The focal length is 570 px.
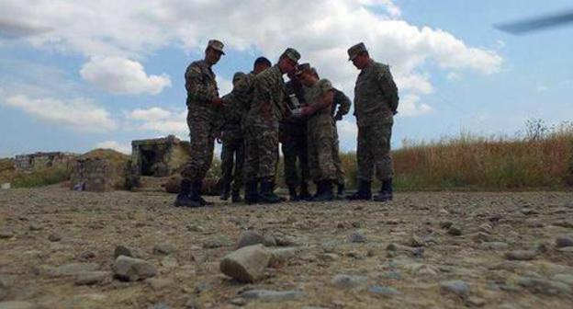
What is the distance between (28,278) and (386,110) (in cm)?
599

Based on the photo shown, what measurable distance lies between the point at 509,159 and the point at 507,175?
2.70 ft

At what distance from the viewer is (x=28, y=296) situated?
96.5 inches

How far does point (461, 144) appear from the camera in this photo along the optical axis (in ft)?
47.9

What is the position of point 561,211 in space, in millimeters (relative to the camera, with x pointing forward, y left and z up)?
(5609, -2697, -554)

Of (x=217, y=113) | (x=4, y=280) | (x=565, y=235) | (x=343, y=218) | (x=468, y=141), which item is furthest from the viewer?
(x=468, y=141)

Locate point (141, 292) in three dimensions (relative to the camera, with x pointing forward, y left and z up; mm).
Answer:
(2457, 621, -594)

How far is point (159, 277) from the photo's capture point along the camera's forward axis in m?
2.72

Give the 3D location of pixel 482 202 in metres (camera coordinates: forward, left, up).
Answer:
(8.02, -2.75, -0.68)

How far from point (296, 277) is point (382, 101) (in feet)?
18.9

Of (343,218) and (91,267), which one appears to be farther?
(343,218)

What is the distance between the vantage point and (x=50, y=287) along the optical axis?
8.59 feet

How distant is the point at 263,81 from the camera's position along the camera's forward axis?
7766 millimetres

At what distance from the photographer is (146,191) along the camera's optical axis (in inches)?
618

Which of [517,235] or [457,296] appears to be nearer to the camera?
[457,296]

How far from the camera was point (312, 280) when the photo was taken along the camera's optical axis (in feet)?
8.29

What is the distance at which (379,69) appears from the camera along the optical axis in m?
8.09

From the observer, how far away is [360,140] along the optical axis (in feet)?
27.7

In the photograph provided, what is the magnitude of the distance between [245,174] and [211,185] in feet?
17.6

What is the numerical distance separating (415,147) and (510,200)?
679 cm

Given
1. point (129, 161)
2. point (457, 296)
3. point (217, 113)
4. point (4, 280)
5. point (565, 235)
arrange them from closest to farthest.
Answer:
point (457, 296) < point (4, 280) < point (565, 235) < point (217, 113) < point (129, 161)

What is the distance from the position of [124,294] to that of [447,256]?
172 cm

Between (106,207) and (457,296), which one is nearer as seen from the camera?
(457,296)
